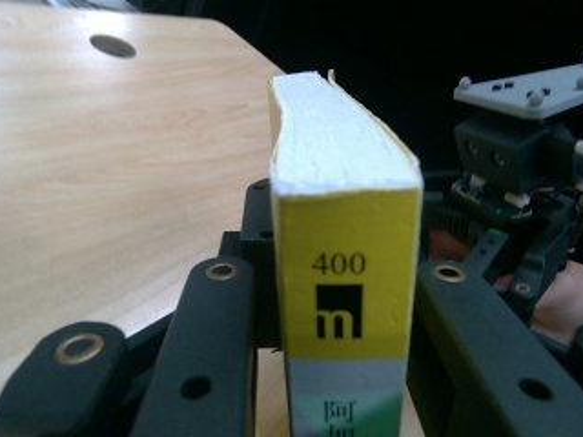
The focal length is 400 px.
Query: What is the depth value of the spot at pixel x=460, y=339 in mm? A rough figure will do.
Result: 59 millimeters.
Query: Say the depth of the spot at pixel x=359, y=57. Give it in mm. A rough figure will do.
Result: 1328 millimeters.
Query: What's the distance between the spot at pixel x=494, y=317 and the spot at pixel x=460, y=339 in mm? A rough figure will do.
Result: 9 millimeters.
